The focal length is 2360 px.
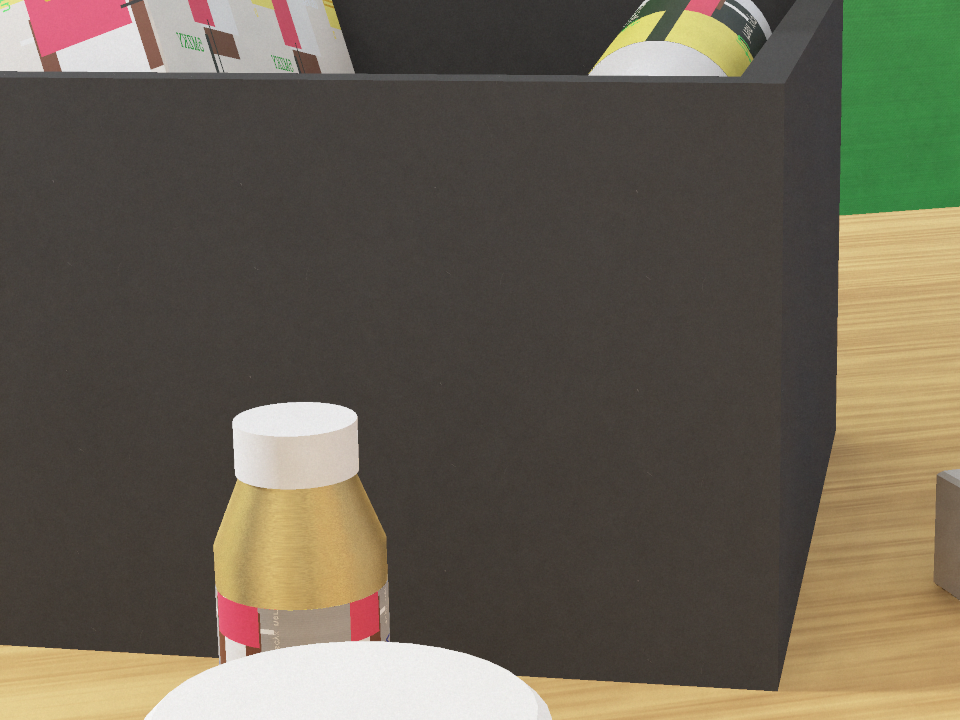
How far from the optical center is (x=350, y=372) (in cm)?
66.1

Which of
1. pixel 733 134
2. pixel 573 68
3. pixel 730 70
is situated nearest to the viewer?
pixel 733 134

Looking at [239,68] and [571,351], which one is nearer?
[571,351]

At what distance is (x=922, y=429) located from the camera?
904 millimetres

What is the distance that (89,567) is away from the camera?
2.274 feet

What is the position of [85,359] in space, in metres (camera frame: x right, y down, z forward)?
(-0.113, 0.000, 0.676)

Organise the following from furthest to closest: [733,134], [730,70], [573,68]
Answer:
[573,68]
[730,70]
[733,134]

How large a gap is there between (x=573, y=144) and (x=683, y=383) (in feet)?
0.23

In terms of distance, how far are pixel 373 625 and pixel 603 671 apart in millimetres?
118

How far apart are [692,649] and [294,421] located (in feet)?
0.51

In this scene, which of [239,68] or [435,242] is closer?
[435,242]

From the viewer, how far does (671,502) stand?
25.63 inches

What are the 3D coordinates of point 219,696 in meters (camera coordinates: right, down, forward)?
(-0.039, 0.050, 0.350)

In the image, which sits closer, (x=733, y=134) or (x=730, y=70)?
(x=733, y=134)

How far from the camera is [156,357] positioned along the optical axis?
26.45 inches

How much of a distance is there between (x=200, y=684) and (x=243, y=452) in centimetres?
20.9

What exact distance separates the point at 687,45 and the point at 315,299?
0.515 feet

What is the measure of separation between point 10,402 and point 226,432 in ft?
0.21

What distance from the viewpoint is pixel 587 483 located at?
2.148ft

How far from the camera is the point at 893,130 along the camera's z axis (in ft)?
13.37

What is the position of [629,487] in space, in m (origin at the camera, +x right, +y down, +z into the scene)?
(0.041, 0.035, 0.653)

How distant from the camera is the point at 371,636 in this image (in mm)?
570

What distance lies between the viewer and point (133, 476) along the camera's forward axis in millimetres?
683
